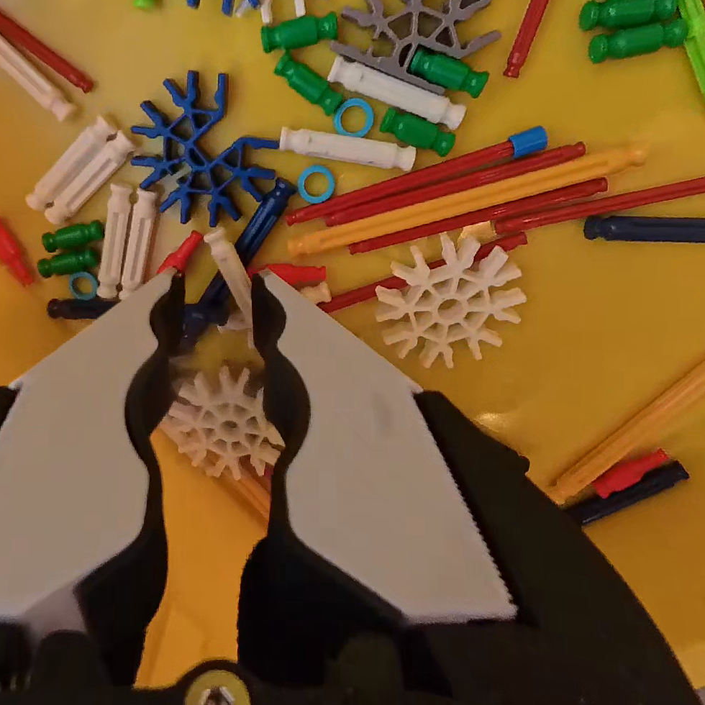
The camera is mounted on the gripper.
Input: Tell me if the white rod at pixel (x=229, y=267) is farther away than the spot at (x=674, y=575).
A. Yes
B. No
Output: B.
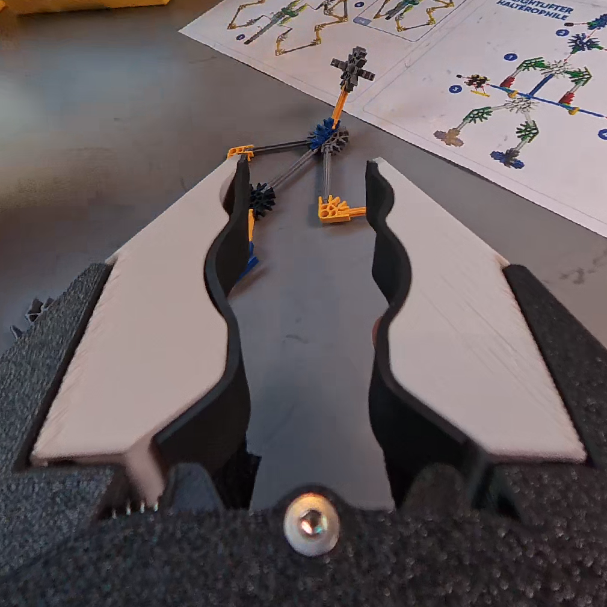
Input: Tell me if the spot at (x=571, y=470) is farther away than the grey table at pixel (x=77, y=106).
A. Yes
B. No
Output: B.
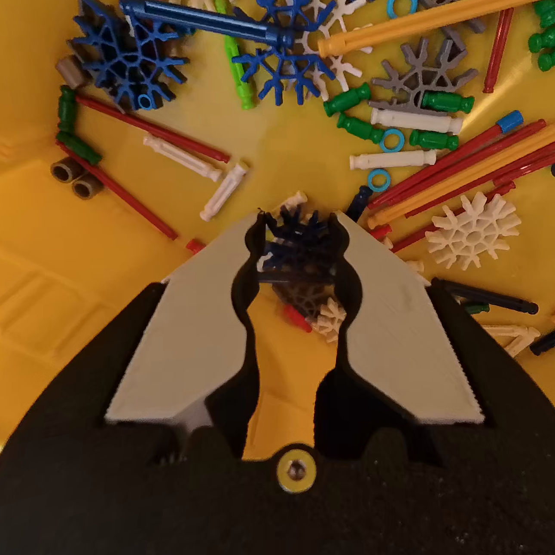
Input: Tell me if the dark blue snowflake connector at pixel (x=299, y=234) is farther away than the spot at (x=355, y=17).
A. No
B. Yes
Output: B.
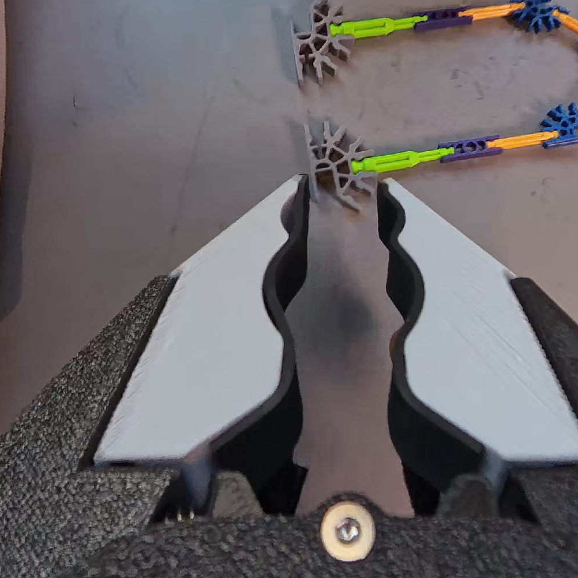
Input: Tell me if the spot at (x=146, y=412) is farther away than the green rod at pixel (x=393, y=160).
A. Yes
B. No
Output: B.
